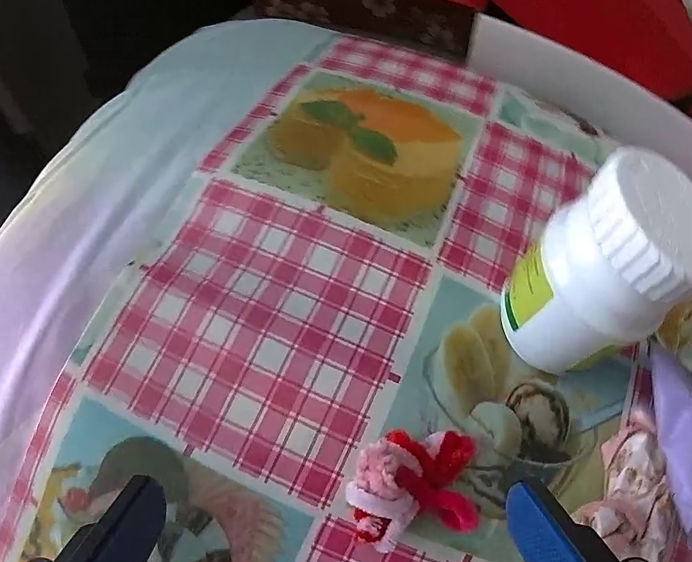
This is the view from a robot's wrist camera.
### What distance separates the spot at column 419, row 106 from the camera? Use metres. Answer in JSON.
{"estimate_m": 0.258}

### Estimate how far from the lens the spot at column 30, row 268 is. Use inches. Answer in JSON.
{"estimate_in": 7.5}

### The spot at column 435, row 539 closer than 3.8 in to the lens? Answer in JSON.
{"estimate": false}

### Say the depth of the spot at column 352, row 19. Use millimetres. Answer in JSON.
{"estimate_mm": 458}

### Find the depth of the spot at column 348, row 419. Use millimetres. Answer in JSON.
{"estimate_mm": 165}

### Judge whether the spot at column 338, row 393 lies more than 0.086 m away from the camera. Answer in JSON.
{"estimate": true}

